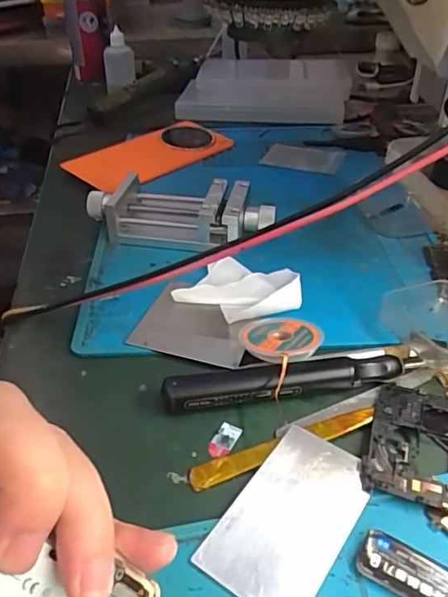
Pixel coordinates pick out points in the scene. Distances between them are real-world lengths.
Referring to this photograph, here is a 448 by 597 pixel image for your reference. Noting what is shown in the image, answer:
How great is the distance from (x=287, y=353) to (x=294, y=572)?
0.105m

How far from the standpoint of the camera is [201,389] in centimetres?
26.2

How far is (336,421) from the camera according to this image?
0.257 meters

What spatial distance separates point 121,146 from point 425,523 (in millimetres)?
423

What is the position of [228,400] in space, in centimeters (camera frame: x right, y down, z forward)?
(0.2, 5.1, 26.2)

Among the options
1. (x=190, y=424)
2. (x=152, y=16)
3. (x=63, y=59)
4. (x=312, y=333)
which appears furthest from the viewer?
(x=152, y=16)

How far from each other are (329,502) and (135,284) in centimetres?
15.5

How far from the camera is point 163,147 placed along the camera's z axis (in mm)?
533

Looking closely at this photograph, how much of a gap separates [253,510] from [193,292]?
151 mm

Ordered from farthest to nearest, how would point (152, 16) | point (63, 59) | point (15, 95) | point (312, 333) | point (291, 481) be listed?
point (15, 95), point (152, 16), point (63, 59), point (312, 333), point (291, 481)

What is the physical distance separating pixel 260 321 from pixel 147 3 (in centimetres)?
93.9

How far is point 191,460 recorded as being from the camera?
0.807 feet

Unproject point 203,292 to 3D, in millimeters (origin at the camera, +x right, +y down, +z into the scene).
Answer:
(-13, -4, 336)

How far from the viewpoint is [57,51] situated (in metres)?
0.798

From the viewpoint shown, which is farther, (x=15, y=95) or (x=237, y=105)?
(x=15, y=95)

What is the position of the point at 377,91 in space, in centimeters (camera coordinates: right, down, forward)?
(19.6, -26.4, 67.8)

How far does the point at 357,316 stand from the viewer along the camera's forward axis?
329 mm

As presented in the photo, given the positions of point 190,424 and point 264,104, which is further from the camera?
point 264,104

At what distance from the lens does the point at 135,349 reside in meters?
0.300

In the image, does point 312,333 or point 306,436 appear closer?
point 306,436

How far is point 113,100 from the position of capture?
610mm

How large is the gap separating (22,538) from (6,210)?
908mm

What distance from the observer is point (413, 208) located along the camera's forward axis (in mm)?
428
